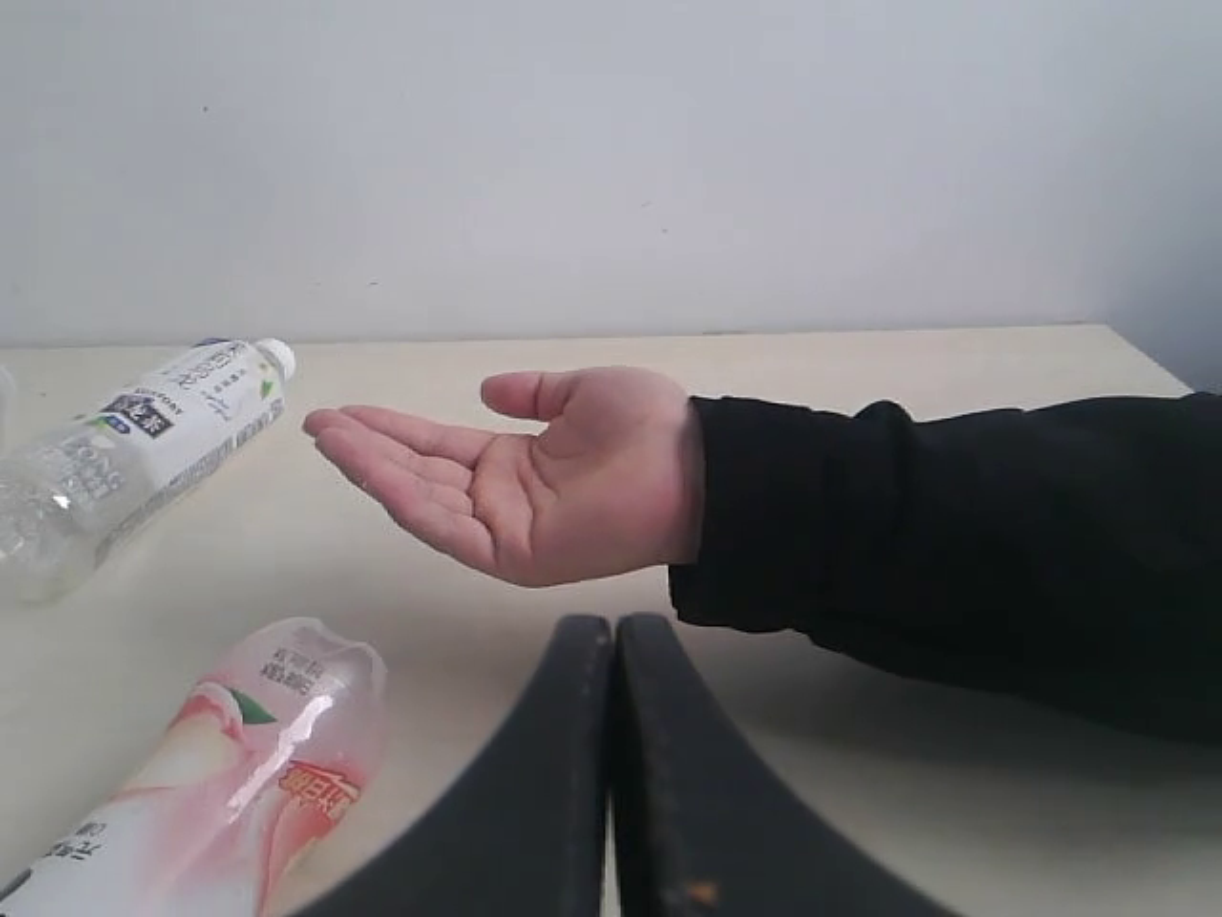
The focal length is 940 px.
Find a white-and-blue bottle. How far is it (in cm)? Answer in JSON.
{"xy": [144, 449], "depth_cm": 45.5}
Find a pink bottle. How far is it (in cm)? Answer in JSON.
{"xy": [220, 774], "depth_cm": 26.4}
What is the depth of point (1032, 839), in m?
0.328
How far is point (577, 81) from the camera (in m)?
0.584
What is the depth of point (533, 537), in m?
0.292
